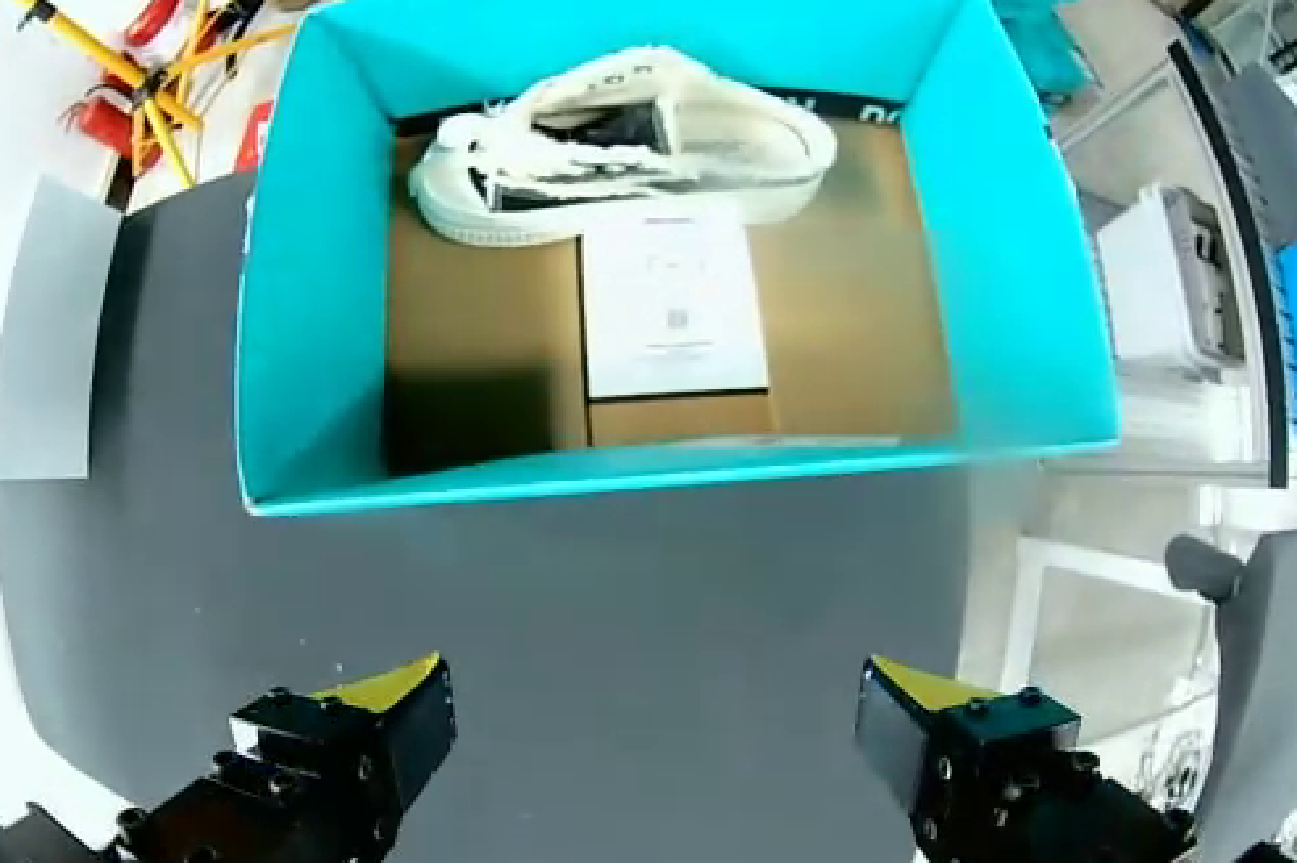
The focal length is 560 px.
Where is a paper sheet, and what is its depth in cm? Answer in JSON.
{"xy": [672, 298], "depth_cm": 34.3}
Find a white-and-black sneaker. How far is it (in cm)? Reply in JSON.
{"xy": [619, 146], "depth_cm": 28.0}
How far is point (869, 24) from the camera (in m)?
0.243
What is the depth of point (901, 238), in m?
0.339
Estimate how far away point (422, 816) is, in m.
0.351
